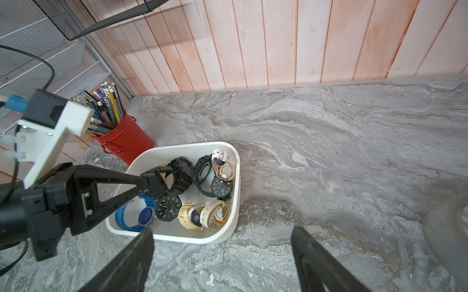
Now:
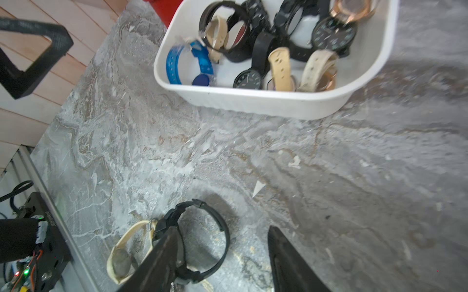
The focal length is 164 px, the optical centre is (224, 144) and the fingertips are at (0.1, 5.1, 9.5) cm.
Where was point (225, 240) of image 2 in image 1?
out of view
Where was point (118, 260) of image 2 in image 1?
out of view
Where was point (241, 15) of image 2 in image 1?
[172, 170]
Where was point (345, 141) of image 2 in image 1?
[239, 257]
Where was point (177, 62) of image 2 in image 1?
[123, 213]
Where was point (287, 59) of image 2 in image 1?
[186, 215]
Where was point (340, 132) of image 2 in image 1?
[236, 250]
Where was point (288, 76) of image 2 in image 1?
[190, 223]
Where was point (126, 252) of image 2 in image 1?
out of view
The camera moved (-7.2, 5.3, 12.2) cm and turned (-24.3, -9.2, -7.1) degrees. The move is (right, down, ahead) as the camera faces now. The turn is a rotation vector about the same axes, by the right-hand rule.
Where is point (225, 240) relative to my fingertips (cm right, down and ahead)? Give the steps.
In image 1: out of view, so can't triangulate
Depth ~ 18.6 cm
Right of the camera ~ 0.1 cm
Down from the camera ~ 10.2 cm
Offset = (right, down, depth) - fingertips = (0.1, 10.2, 18.6) - (0.1, 5.1, 9.5) = (0.0, 5.1, 9.1) cm
Between the fingers? no
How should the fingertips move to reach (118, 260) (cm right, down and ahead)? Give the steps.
In image 1: out of view, so can't triangulate
Depth ~ 20.6 cm
Right of the camera ~ -13.3 cm
Down from the camera ~ 13.8 cm
Offset = (right, down, depth) - fingertips = (-13.3, 13.8, 20.6) - (0.1, 5.1, 9.5) = (-13.4, 8.7, 11.1) cm
Between the fingers? no
